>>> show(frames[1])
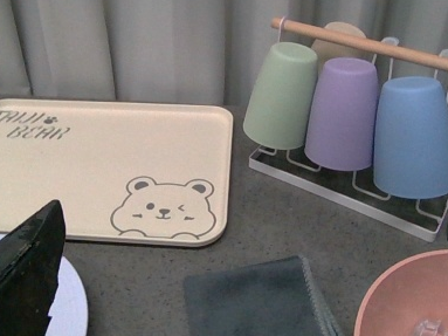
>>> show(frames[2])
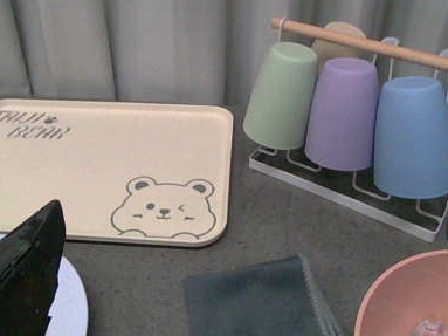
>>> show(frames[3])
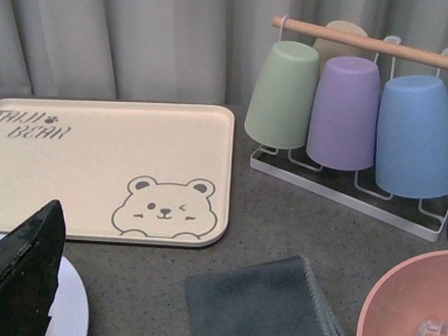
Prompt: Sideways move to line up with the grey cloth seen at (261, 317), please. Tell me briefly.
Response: 37 millimetres to the right, roughly.

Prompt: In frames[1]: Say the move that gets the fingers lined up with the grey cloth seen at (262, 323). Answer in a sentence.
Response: Move the gripper 37 millimetres to the right and 288 millimetres down.

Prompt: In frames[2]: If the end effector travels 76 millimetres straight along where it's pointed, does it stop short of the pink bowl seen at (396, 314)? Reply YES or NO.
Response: YES

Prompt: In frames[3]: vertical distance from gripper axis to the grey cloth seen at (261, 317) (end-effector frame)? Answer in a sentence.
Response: You need 287 millimetres down.

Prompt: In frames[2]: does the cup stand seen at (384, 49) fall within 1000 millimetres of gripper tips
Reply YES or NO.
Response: YES

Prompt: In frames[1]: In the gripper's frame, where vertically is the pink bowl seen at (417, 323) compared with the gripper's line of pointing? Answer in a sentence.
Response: Go 252 millimetres down.

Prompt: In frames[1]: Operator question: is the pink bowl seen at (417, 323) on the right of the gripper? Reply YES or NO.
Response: YES

